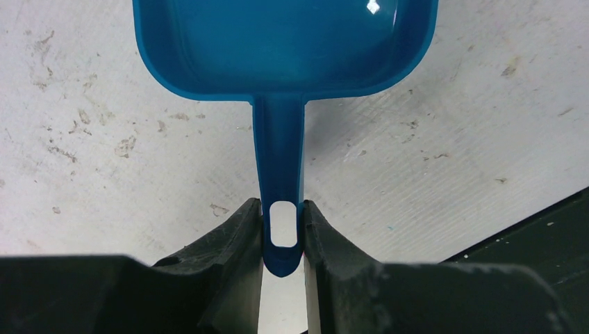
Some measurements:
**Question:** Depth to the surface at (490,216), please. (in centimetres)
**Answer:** Approx. 20.5 centimetres

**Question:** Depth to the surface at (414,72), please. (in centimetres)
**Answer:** Approx. 16.7 centimetres

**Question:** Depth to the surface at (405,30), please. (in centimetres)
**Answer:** Approx. 11.8 centimetres

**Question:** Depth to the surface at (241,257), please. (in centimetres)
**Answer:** Approx. 8.4 centimetres

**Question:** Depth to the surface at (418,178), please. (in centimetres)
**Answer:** Approx. 19.8 centimetres

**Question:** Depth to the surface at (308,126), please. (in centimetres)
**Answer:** Approx. 18.9 centimetres

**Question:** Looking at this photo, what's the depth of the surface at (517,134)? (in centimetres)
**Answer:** Approx. 17.6 centimetres

